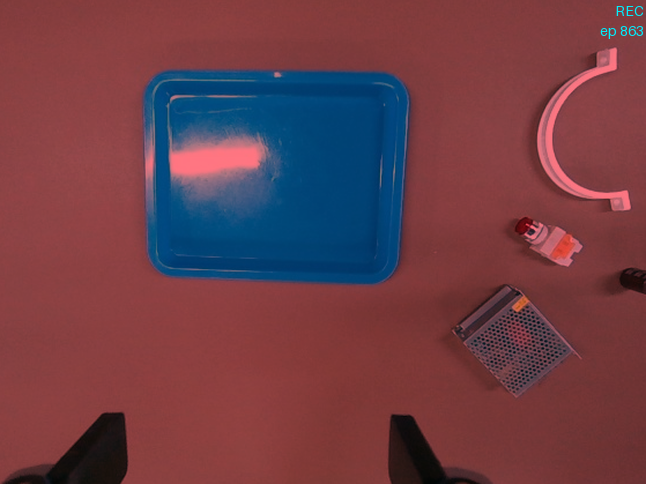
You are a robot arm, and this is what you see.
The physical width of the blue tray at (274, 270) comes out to thirty-three centimetres.
